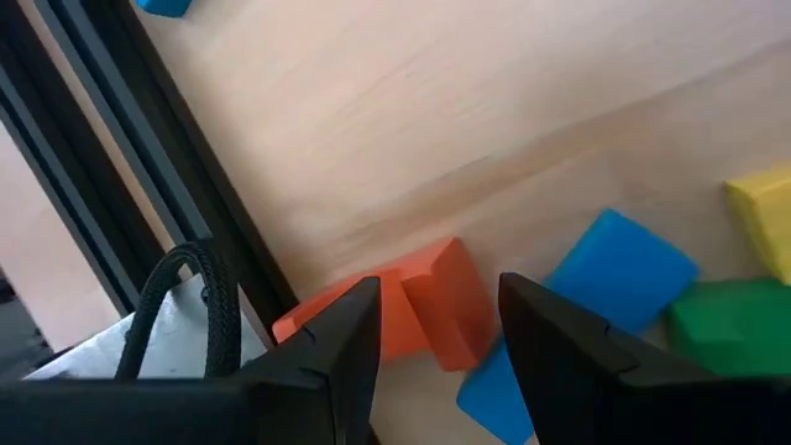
Which way would a fan aimed from the orange-red block at column 420, row 308 at the blue block at column 613, row 262 push the air, left or right as seen by the camera? Right
Would a leftward swipe starting at the orange-red block at column 420, row 308, as seen by the camera, head toward the blue block at column 613, row 262? No
